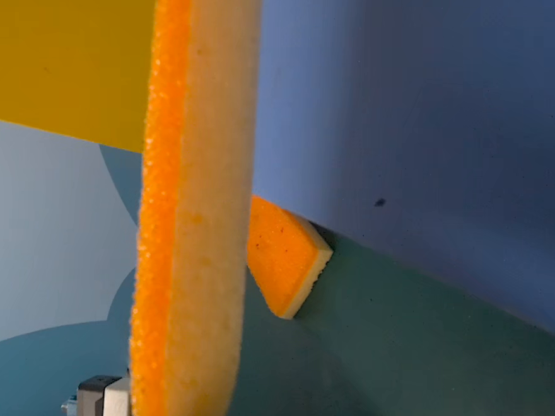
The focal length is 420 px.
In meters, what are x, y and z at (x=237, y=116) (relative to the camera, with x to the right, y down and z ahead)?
(-0.009, -0.018, 0.088)

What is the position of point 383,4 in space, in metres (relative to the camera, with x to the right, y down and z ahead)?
(0.032, -0.061, 0.148)

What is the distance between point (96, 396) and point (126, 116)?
7.52 inches

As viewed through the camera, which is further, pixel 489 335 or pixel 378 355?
pixel 378 355

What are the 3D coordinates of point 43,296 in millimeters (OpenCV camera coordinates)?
(-341, 123, 566)

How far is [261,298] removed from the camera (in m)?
0.42

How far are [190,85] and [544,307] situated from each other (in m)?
0.08

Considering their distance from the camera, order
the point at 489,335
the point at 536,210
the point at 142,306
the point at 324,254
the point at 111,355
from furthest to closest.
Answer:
1. the point at 111,355
2. the point at 324,254
3. the point at 489,335
4. the point at 536,210
5. the point at 142,306

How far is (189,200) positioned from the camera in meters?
0.08

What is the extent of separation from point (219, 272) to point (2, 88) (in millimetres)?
180

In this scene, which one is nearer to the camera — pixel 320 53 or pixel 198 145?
pixel 198 145

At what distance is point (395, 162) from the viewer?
0.14m

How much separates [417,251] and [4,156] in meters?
0.51

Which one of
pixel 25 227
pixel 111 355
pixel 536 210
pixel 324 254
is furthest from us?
pixel 111 355

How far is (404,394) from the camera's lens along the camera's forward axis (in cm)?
29.1

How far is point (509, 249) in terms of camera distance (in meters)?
0.11

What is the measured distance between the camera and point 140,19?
22.2 centimetres

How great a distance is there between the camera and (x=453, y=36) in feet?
0.41

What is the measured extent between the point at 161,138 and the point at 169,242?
20mm

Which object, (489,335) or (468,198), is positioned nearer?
(468,198)

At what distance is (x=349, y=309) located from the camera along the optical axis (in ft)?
1.10

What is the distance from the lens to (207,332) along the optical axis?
0.08m

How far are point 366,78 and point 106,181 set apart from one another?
0.48 meters
